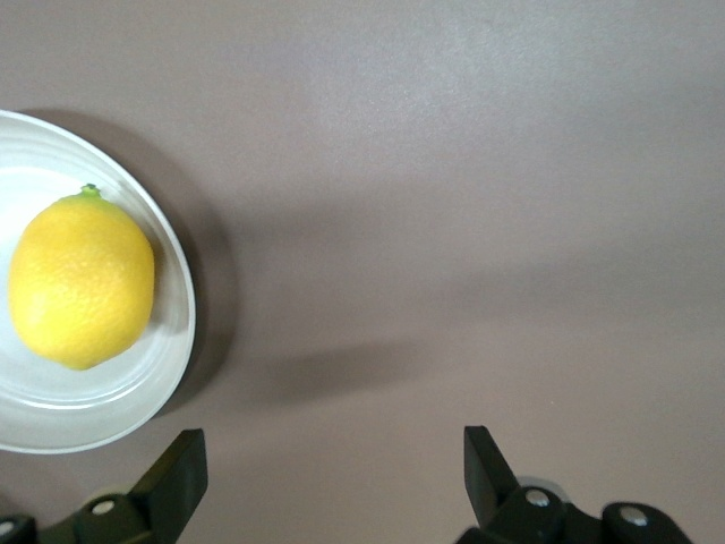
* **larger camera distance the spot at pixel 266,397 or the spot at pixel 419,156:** spot at pixel 266,397
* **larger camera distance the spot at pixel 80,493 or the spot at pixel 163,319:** spot at pixel 80,493
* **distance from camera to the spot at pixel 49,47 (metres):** 0.23
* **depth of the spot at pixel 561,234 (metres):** 0.26
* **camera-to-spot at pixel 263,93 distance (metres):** 0.23
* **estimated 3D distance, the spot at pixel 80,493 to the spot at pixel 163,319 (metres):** 0.16
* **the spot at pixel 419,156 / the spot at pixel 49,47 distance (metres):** 0.20
